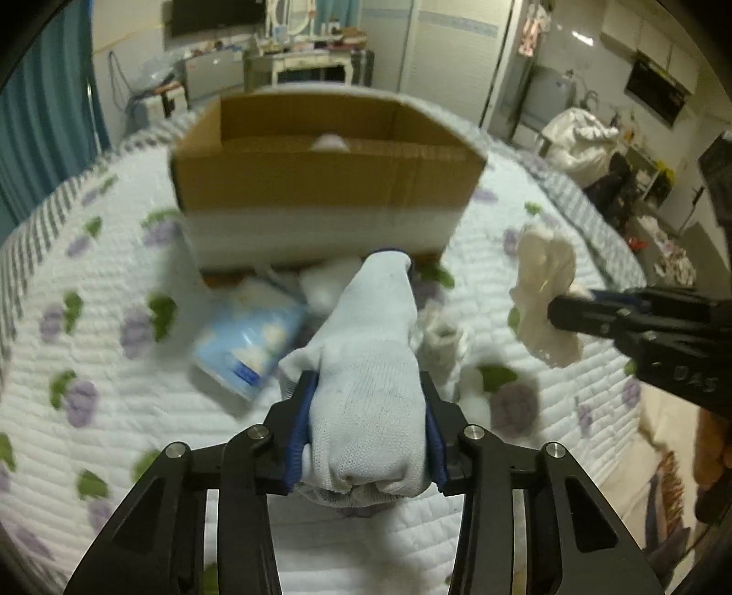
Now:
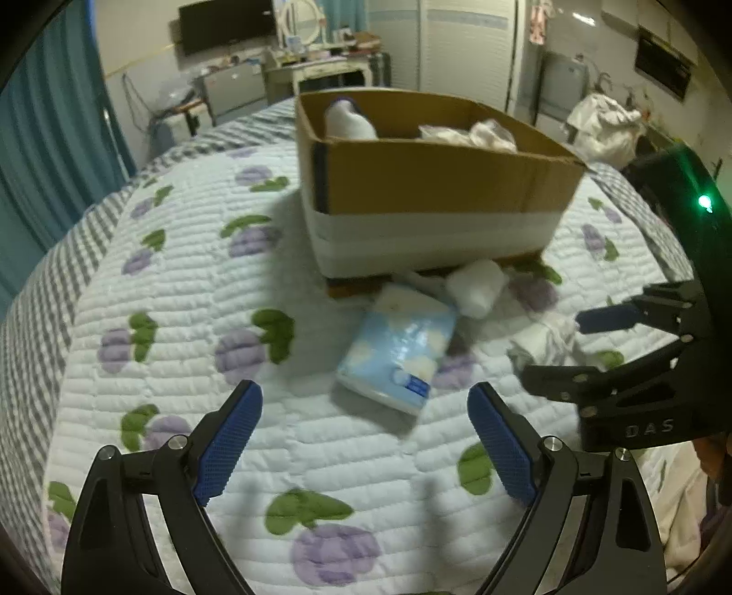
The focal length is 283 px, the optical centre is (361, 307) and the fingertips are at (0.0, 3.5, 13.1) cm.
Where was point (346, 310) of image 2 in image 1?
[214, 299]
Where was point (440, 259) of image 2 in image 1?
[301, 254]
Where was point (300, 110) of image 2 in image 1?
[209, 114]
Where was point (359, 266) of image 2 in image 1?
[222, 260]
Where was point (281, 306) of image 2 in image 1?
[169, 292]
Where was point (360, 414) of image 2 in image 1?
[208, 393]
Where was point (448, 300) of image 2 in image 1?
[299, 295]
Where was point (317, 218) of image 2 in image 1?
[182, 218]
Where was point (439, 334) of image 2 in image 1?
[277, 328]
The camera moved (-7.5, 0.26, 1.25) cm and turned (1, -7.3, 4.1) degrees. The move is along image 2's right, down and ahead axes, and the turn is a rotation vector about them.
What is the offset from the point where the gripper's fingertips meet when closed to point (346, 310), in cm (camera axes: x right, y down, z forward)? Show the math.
Match in image 1: (214, 299)
Lens distortion: too large to triangulate
Estimated depth ≈ 19.9 cm
Right of the camera = (x - centre x) * depth / focal length = (346 - 361) * 19.9 / 283 = -1.1 cm
Down from the camera = (y - centre y) * depth / focal length = (310 - 307) * 19.9 / 283 = 0.2 cm
Offset = (right, down, depth) - fingertips = (-1.1, 0.2, 19.9) - (0.0, 3.5, 13.1) = (-1.1, -3.3, 6.8) cm
Between the fingers? no
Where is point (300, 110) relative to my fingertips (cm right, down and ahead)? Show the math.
Match in image 1: (209, 114)
Lens distortion: too large to triangulate
Estimated depth ≈ 16.6 cm
Right of the camera ≈ -4.5 cm
Down from the camera ≈ -14.4 cm
Offset = (right, down, depth) - fingertips = (-4.5, -14.4, 16.6) - (0.0, 3.5, 13.1) = (-4.5, -17.9, 3.5) cm
Between the fingers? no
